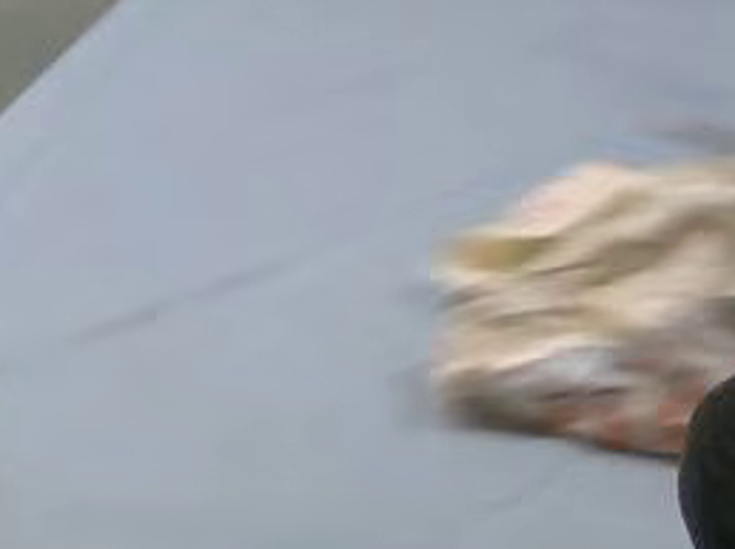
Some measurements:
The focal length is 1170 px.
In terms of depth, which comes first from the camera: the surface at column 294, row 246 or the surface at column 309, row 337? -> The surface at column 309, row 337
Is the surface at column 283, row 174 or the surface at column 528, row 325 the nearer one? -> The surface at column 528, row 325
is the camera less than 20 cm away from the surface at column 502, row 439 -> No
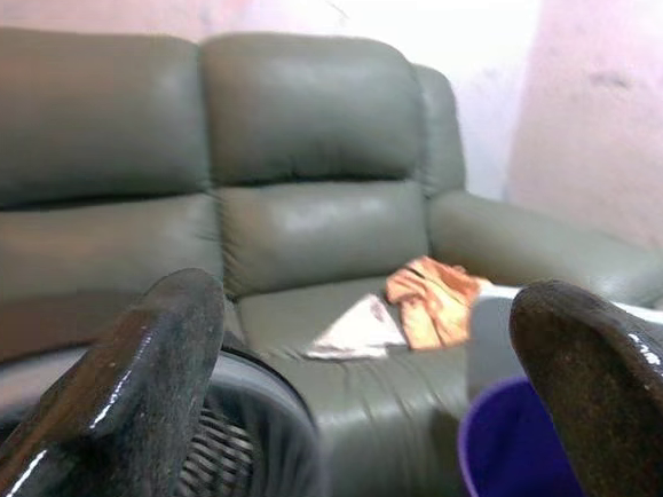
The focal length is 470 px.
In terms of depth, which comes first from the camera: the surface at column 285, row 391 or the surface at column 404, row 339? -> The surface at column 285, row 391
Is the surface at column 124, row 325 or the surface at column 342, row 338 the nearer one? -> The surface at column 124, row 325
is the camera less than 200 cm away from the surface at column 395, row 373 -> Yes
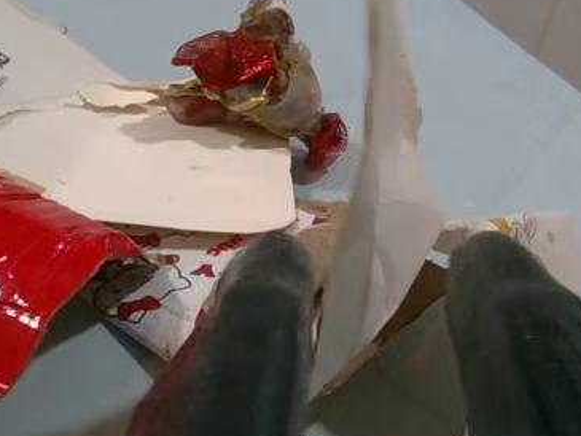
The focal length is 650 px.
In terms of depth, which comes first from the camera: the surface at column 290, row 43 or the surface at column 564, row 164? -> The surface at column 290, row 43
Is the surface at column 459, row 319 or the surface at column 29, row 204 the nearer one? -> The surface at column 459, row 319
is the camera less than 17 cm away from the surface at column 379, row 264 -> Yes
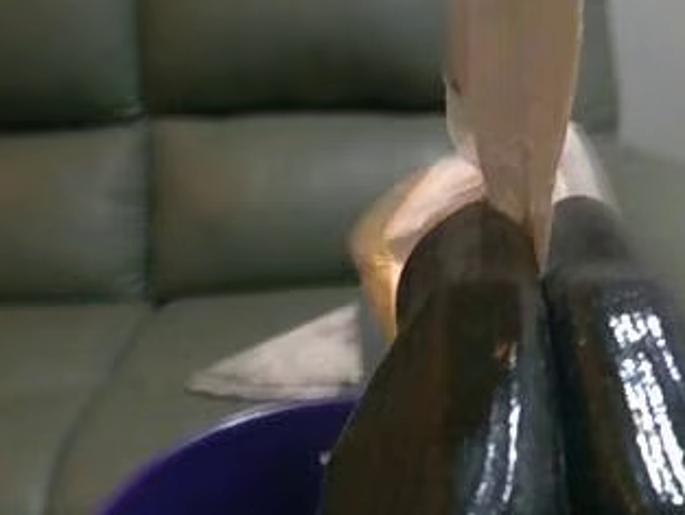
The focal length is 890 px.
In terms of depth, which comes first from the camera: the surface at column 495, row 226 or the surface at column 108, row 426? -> The surface at column 495, row 226
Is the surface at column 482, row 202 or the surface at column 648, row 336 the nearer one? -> The surface at column 648, row 336
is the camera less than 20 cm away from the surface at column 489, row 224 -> Yes
